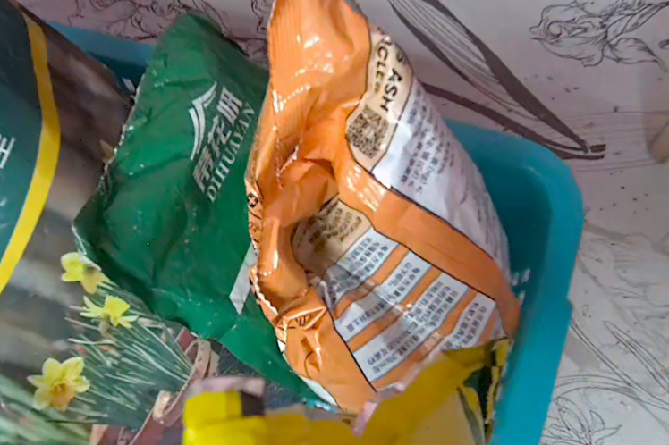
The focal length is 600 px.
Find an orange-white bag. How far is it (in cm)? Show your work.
Pixel: (381, 271)
Endpoints: (249, 227), (448, 128)
Span in the image = √((448 − 249)² + (227 − 128)²) = 222 px
Actual span ≈ 7.6 cm
Depth = focal length × actual span ÷ span in the image = 600 × 7.6 ÷ 222 = 20.5 cm
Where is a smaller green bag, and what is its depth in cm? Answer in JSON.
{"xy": [160, 226], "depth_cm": 23.1}
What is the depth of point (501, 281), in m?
0.23
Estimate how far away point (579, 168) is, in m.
0.37
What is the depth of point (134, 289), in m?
0.23
